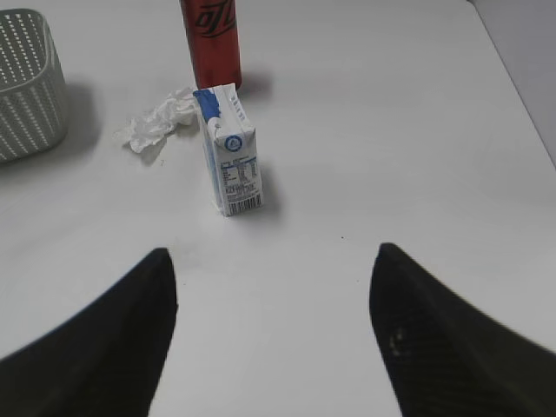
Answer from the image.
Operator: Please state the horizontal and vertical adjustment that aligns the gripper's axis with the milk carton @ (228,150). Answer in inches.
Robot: It's 1.3 in to the left and 1.3 in down in the gripper's frame.
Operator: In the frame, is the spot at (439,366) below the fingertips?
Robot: Yes.
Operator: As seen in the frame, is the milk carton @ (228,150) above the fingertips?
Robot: Yes.
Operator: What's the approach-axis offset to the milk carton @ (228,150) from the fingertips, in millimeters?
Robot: Roughly 216 mm.
